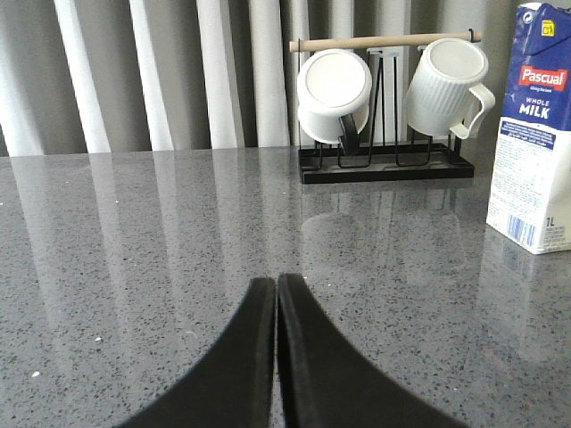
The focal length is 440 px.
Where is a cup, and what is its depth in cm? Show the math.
Pixel: (451, 71)
Edge pixels: (413, 75), (492, 106)
Apparent size = √((492 − 413)² + (106 − 75)²) = 85 px
Physical size ≈ 9.7 cm
Depth = focal length × physical size ÷ apparent size = 440 × 9.7 ÷ 85 = 50.2 cm
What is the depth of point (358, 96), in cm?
49.0
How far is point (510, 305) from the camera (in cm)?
31.1
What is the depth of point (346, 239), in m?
0.415
